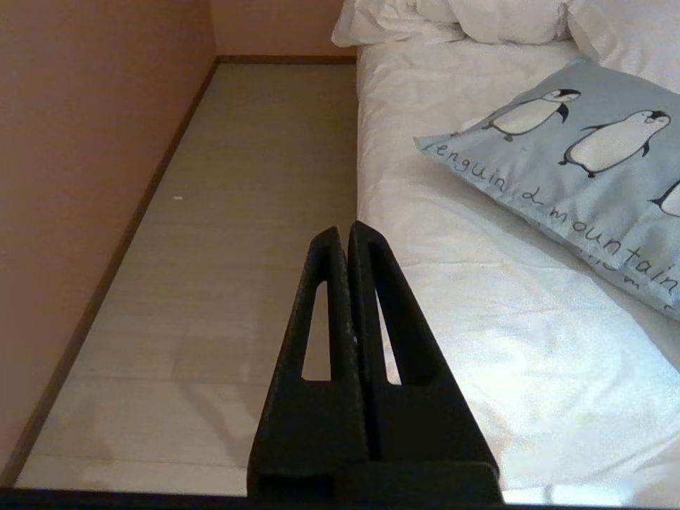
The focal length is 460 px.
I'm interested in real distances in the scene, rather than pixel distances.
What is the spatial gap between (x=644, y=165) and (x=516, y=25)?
28.52 inches

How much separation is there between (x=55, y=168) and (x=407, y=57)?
0.872 m

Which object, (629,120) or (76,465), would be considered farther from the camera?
(76,465)

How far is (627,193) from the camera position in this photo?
55.4 cm

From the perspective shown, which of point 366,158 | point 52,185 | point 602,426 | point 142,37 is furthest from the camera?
point 142,37

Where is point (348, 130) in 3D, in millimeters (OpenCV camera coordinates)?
(34, -521, 1953)

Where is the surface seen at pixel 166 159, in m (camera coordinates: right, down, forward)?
(-0.672, -0.367, 1.735)

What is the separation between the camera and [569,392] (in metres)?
0.530

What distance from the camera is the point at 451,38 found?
3.829 feet

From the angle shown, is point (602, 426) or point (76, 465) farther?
point (76, 465)

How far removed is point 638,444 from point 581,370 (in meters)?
0.098

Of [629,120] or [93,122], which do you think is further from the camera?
[93,122]

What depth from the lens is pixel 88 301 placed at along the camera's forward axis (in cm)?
120.2

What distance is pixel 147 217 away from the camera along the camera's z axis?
1541 mm

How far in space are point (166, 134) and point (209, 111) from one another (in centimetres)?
37.7

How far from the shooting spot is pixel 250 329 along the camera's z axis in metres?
1.229

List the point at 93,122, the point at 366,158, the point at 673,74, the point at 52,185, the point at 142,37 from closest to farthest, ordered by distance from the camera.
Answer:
1. the point at 366,158
2. the point at 673,74
3. the point at 52,185
4. the point at 93,122
5. the point at 142,37

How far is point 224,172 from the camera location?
1.725 meters

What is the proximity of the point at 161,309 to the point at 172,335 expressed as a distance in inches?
4.05

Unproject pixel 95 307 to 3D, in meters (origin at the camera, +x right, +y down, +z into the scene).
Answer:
(-0.685, 0.148, 1.234)

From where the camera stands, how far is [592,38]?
102.6 cm

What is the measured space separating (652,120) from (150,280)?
1234mm

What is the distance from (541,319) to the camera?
558mm
